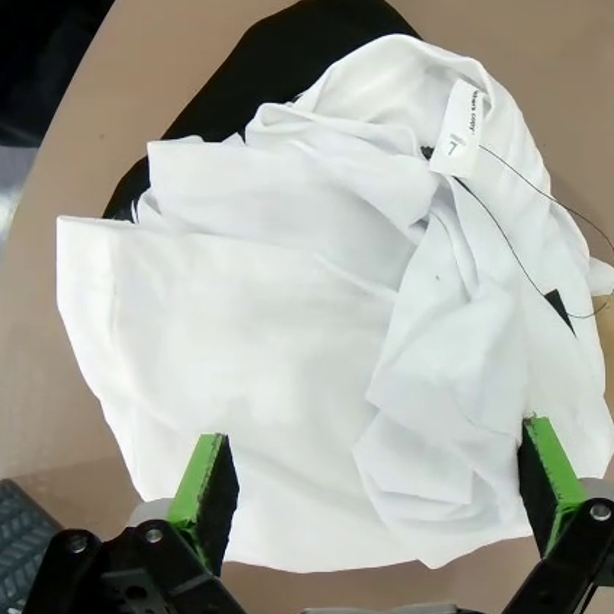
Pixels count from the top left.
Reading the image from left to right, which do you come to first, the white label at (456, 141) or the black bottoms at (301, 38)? The black bottoms
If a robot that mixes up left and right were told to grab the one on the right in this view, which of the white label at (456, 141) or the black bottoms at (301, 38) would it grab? The black bottoms
